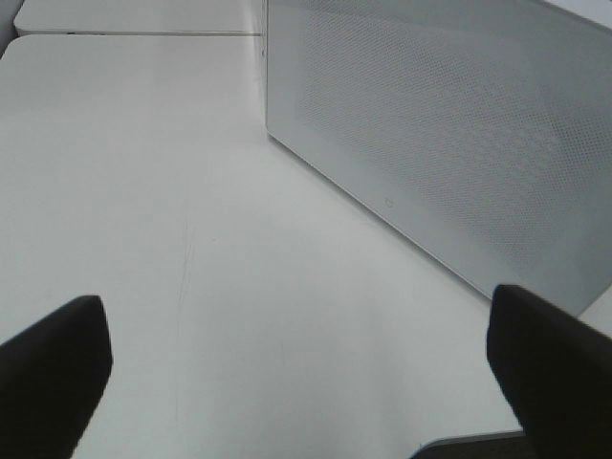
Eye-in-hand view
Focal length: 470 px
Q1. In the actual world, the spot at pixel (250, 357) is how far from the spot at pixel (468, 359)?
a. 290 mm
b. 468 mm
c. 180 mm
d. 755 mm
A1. c. 180 mm

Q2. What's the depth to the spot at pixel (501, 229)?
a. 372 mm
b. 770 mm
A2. a. 372 mm

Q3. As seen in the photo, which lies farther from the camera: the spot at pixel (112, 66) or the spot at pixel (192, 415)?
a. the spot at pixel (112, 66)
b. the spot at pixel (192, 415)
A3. a. the spot at pixel (112, 66)

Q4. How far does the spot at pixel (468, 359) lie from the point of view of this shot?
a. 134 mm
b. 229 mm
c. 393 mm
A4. c. 393 mm

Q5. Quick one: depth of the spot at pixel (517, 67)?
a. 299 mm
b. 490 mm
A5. a. 299 mm

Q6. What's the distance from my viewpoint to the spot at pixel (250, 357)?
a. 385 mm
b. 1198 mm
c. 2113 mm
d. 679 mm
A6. a. 385 mm

